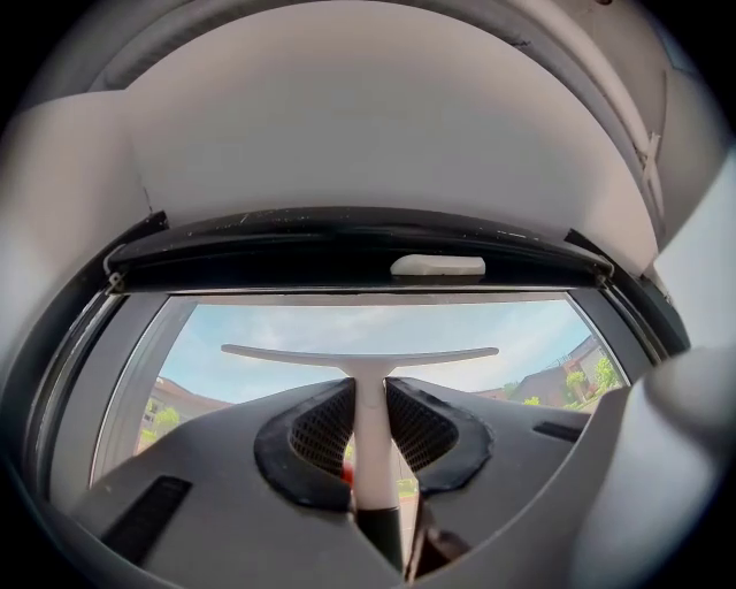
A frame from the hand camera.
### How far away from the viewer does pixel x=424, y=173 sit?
It's 8.0 inches away.

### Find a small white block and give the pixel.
x=437, y=266

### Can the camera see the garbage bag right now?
No

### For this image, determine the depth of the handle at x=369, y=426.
It's 3.7 inches away.

